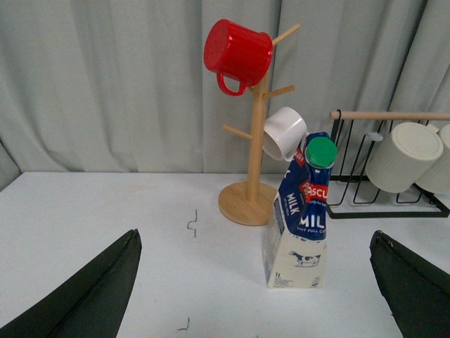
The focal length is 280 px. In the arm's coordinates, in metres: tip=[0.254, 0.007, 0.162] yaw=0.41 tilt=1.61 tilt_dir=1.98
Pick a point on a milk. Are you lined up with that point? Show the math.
Milk: at (301, 222)
Where the gripper would land if it went straight down: below the picture
Offset right in the picture: about 0.080 m
Offset up in the picture: about 0.164 m
Picture right, in the arm's axes = (cos(yaw), sin(yaw)) = (cos(0.41), sin(0.41)) = (0.917, 0.399)
Picture up, in the arm's axes = (-sin(yaw), cos(yaw)) = (-0.399, 0.917)
Move = offset right * picture right + offset up * picture up = 0.080 * (0.917, 0.399) + 0.164 * (-0.399, 0.917) = (0.008, 0.182) m
Goal = tip + move = (0.254, 0.007) + (0.008, 0.182) = (0.262, 0.189) m
Length of the move = sqrt(0.008^2 + 0.182^2) = 0.182 m
Lined up (within 0.02 m)? 0.182 >= 0.02, so no
